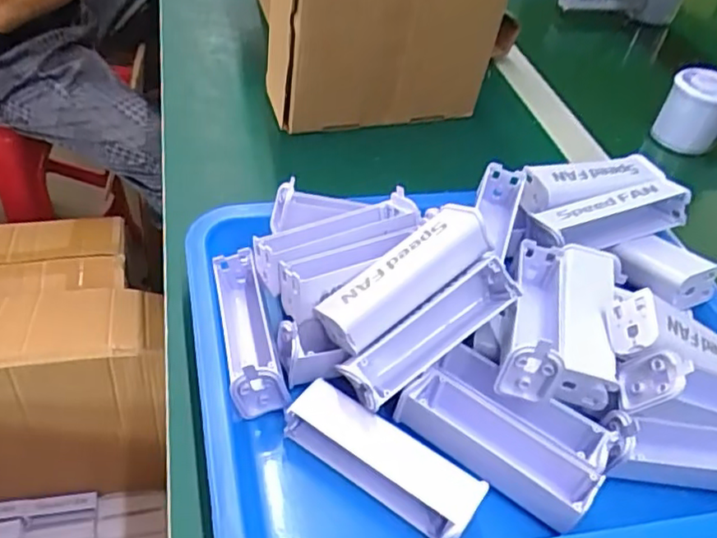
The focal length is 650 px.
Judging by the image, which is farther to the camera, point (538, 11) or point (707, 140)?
point (538, 11)

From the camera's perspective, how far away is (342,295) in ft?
1.148

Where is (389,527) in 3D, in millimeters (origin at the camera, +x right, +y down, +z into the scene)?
(15, 131, 325)

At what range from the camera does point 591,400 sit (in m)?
0.354

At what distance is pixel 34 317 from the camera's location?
83.9 centimetres

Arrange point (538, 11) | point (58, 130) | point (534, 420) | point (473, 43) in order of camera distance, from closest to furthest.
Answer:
point (534, 420) < point (473, 43) < point (58, 130) < point (538, 11)

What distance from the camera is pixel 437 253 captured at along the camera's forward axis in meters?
0.355

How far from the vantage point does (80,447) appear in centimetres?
85.8

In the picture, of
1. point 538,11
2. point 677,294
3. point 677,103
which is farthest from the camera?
point 538,11

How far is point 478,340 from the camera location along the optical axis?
0.387 m

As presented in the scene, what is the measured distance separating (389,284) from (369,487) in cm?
10.5

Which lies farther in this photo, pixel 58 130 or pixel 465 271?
pixel 58 130

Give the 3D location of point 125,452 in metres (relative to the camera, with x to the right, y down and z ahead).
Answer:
(-0.333, 0.262, 0.884)

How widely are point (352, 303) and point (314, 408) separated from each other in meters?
0.059

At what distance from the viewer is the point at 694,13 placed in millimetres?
1137

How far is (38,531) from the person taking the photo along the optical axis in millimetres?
897

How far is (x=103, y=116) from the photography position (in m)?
0.973

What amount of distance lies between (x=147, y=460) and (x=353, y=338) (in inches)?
27.80

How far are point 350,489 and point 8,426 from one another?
654 mm

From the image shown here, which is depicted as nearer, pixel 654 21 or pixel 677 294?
pixel 677 294

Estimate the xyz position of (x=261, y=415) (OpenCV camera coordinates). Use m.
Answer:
(-0.054, 0.081, 0.349)

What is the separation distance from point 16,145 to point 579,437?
1.053 metres

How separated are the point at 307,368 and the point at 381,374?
41 mm
